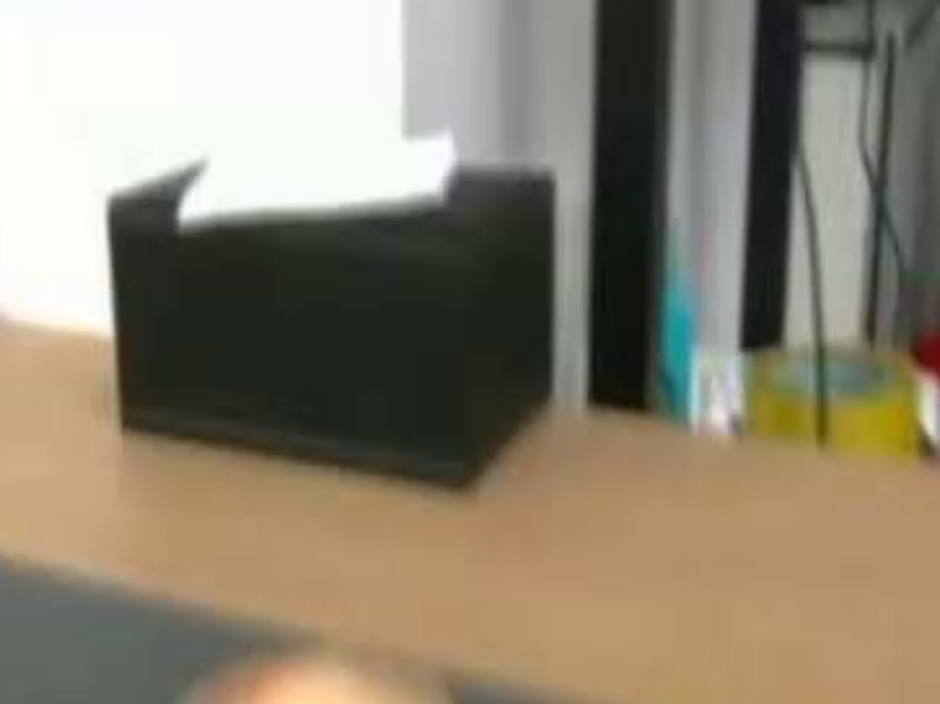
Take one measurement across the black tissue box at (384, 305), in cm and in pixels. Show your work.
True size ≈ 22.7 cm
Edge pixels: (110, 275), (552, 324)
Apparent size = √((552 - 110)² + (324 - 275)²) = 445 px
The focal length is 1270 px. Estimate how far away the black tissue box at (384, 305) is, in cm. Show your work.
Depth = focal length × true size / apparent size = 1270 × 22.7 / 445 = 64.8 cm
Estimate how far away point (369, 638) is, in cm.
48.1
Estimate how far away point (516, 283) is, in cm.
61.9
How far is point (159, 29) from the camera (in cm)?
76.5
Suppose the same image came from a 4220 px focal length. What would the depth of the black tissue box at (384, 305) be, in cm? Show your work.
Depth = focal length × true size / apparent size = 4220 × 22.7 / 445 = 215.3 cm
